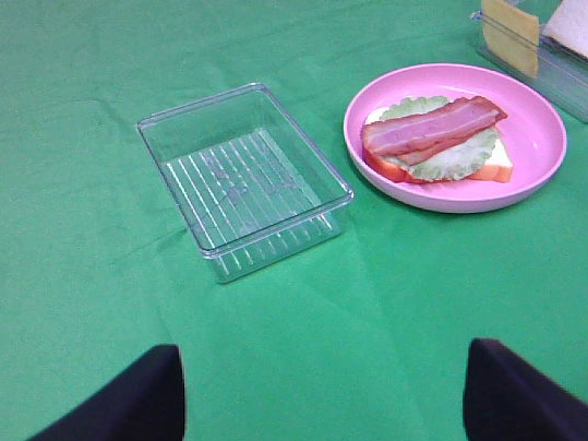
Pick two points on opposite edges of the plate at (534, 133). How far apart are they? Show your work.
Physical size ≈ 20.7 cm
Edge pixels: (345, 138), (566, 138)
Size in the image = 566 − 345 = 221 px
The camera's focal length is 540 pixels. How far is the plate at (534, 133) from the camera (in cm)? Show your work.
Depth = focal length × physical size / size in the image = 540 × 20.7 / 221 = 50.6 cm
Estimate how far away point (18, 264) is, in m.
0.46
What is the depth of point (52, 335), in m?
0.42
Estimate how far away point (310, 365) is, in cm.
39.4
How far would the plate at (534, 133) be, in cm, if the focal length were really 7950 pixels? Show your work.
Depth = focal length × physical size / size in the image = 7950 × 20.7 / 221 = 744.6 cm
